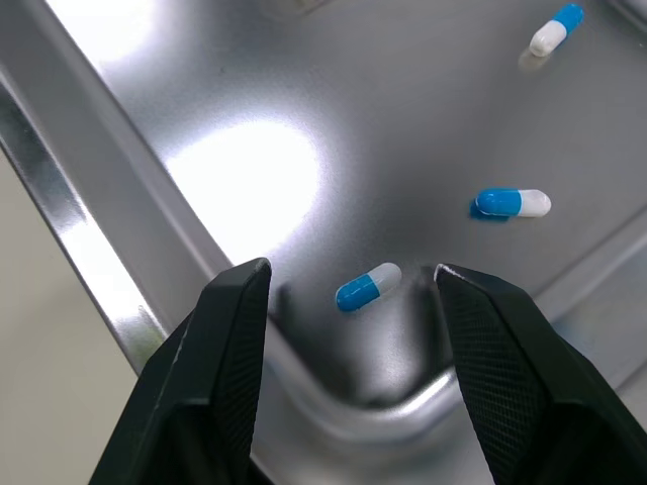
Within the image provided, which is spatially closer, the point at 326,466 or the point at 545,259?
the point at 326,466

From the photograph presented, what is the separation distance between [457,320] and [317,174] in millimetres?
59

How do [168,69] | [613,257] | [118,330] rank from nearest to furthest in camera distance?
[118,330]
[613,257]
[168,69]

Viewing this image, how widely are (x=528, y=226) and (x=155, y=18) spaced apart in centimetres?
14.4

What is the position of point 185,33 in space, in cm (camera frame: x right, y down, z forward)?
(-4.9, -7.4, 13.6)

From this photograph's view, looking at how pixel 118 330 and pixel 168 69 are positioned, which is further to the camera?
pixel 168 69

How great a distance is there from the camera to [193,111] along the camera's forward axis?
0.129 meters

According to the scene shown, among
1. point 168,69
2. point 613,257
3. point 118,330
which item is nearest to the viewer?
point 118,330

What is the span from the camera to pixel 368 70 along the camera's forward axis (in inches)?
5.18

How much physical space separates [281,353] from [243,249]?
3.2 centimetres

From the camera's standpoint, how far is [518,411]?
6.4 cm

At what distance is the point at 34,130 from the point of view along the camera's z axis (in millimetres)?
106

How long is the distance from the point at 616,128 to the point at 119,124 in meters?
0.161

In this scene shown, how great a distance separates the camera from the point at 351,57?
5.24 inches

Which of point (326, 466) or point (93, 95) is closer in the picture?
point (326, 466)

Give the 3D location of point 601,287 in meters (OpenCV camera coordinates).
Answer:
(0.078, 0.012, 0.110)

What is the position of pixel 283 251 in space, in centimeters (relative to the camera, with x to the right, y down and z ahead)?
(-1.3, 0.2, 11.7)

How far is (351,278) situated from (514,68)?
91 millimetres

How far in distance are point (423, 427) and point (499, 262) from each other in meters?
0.051

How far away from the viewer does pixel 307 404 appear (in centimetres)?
10.4

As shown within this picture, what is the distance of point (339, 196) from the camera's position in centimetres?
12.1

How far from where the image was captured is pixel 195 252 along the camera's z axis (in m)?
0.116

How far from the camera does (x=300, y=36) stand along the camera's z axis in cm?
13.5
